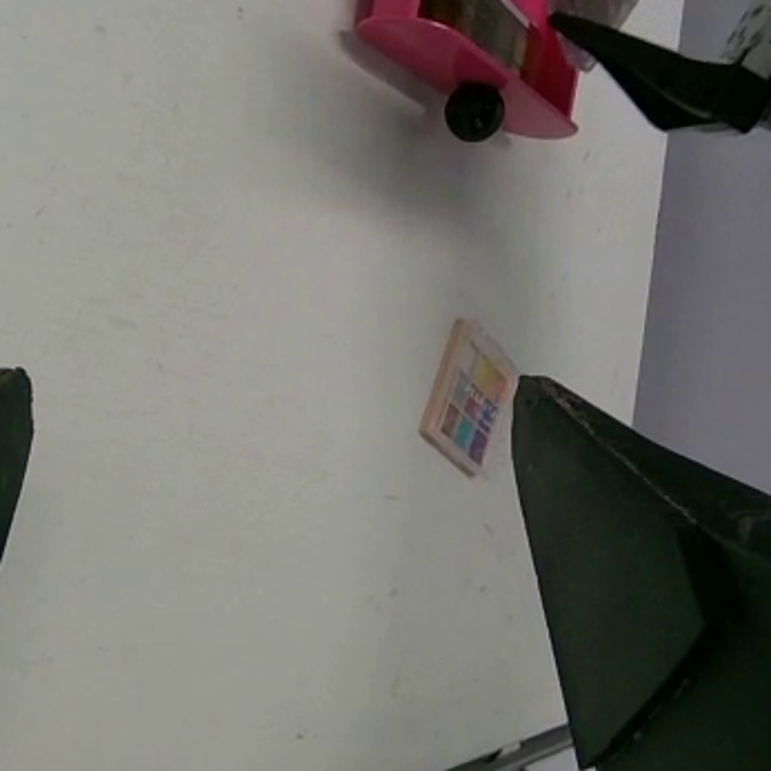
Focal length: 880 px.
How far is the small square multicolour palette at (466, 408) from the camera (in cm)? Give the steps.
Physical span ~ 7.6 cm
Edge pixels: (450, 458), (490, 338)
Span in pixels = sqrt((490 - 450)**2 + (458 - 338)**2) = 126 px
Distance = focal length * physical span / span in pixels = 880 * 7.6 / 126 = 53.1 cm
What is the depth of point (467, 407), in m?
0.499
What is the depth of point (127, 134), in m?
0.309
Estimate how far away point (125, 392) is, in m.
0.314
